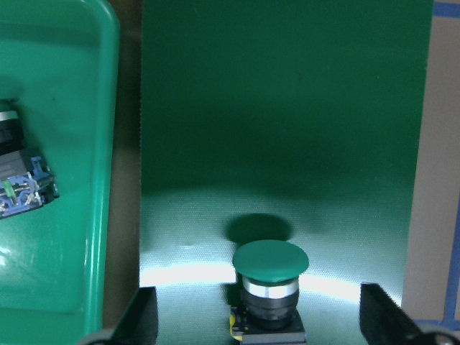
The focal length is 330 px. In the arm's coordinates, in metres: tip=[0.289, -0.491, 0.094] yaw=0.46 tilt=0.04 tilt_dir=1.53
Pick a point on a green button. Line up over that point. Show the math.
Green button: pixel (266, 260)
Going straight down, the gripper lands at: (255, 289)
Error right in the picture: about 0.005 m
Error up in the picture: about 0.013 m
Picture right, in the arm's axes = (cos(yaw), sin(yaw)) = (cos(0.46), sin(0.46)) = (0.896, 0.444)
Picture up, in the arm's axes = (-sin(yaw), cos(yaw)) = (-0.444, 0.896)
Move = error right * picture right + error up * picture up = 0.005 * (0.896, 0.444) + 0.013 * (-0.444, 0.896) = (-0.001, 0.014) m
New position = tip + move = (0.289, -0.491) + (-0.001, 0.014) = (0.288, -0.477) m
Length of the move = sqrt((-0.001)^2 + 0.014^2) = 0.014 m
Lined up to begin with (within 0.02 m)? 0.014 < 0.02, so yes
